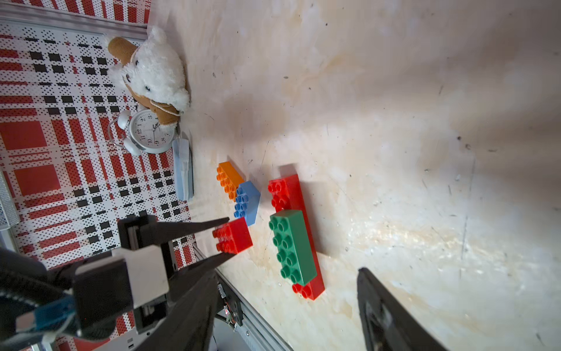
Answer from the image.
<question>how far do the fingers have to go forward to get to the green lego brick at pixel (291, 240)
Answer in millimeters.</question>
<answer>80</answer>
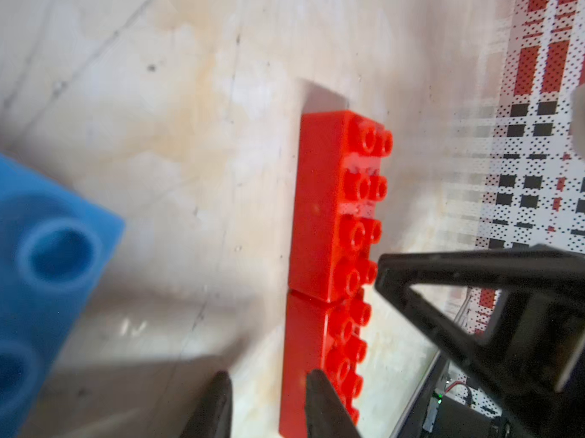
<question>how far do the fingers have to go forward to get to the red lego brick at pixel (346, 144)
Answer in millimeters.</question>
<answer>33</answer>
